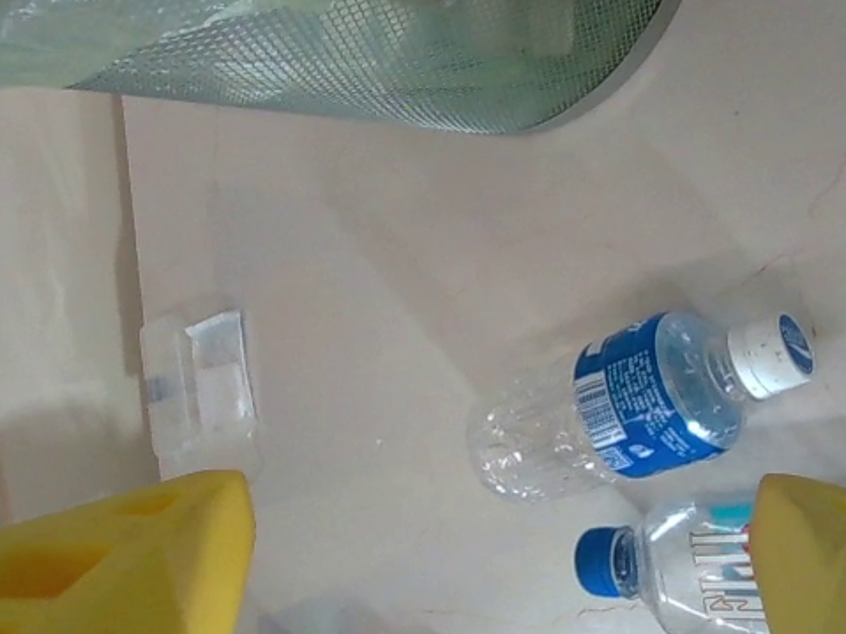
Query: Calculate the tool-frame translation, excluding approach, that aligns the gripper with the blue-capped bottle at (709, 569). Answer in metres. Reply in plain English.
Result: Aligning the claw with the blue-capped bottle at (709, 569) in the gripper frame takes 0.081 metres to the right and 0.155 metres down.
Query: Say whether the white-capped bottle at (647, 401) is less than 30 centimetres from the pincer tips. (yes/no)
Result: yes
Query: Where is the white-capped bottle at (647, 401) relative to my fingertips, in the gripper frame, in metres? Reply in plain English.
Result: In the end effector's own frame, reaching the white-capped bottle at (647, 401) takes a move of 0.058 metres to the right, 0.101 metres down and 0.151 metres forward.
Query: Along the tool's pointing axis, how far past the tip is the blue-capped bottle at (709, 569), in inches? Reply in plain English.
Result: The forward distance from the fingertips along the gripper's axis to the blue-capped bottle at (709, 569) is 4.6 inches.
